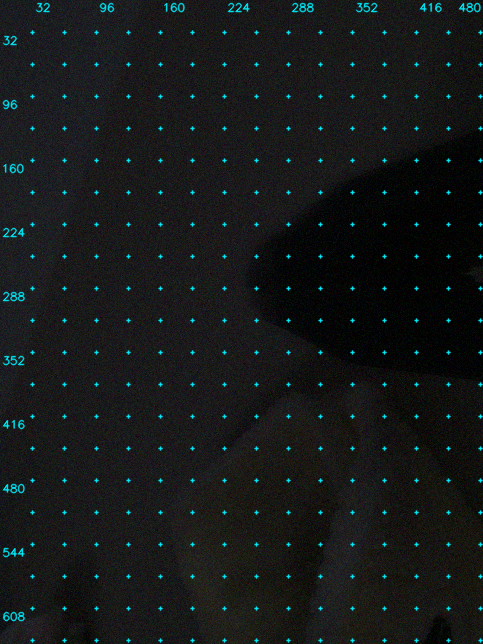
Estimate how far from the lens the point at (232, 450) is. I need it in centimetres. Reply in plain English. From where the picture was taken, the point at (232, 450) is about 17 centimeters away.
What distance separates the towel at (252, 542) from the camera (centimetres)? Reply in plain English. The towel at (252, 542) is at a depth of 16 centimeters.
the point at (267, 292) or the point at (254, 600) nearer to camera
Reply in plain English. Of the point at (267, 292) and the point at (254, 600), the lower depth value goes to the point at (267, 292).
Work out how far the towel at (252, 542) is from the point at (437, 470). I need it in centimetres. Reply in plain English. The Euclidean distance from the towel at (252, 542) to the point at (437, 470) measures 8 centimeters.
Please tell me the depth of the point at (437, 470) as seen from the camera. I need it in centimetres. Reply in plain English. The distance from the camera to the point at (437, 470) is 14 centimeters.
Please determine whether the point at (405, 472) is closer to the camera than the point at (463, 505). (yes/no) yes
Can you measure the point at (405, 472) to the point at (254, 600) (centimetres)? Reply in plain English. The distance from the point at (405, 472) to the point at (254, 600) is 10 centimeters.
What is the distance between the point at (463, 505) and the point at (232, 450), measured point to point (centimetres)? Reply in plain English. The real-world distance between the point at (463, 505) and the point at (232, 450) is approximately 9 centimeters.
